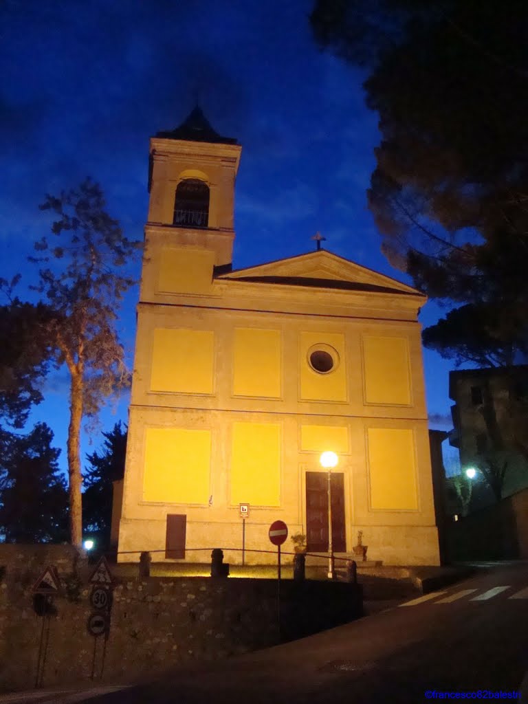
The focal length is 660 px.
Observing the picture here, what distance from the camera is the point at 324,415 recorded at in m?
20.5

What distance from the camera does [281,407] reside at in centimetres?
2033

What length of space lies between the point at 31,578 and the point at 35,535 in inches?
1189

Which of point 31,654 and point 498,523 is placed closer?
point 31,654

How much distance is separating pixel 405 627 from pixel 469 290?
640 cm

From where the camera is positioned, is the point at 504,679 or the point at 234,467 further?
the point at 234,467

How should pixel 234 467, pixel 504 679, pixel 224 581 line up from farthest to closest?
pixel 234 467, pixel 224 581, pixel 504 679

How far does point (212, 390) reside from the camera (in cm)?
2023

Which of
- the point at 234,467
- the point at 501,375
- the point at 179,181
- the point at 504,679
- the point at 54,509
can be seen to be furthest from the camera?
the point at 54,509

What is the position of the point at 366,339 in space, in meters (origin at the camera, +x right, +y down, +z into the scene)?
(3.38, -0.40, 21.69)

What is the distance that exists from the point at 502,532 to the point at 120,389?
15.5 metres

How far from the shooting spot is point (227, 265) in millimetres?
22328

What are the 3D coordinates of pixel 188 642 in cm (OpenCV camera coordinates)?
(-151, 579, 1314)

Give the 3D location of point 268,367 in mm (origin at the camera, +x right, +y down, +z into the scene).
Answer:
(141, 489, 20844)

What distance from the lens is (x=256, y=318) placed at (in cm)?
2131

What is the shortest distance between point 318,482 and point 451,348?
12909 millimetres

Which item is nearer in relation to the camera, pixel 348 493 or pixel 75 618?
pixel 75 618

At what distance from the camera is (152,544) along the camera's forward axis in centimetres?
1831

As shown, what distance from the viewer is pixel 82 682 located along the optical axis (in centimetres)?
1306

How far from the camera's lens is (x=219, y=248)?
73.8 feet

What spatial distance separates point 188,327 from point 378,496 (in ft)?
25.8

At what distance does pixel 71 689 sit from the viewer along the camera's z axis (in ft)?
39.1

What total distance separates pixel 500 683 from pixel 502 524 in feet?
64.5
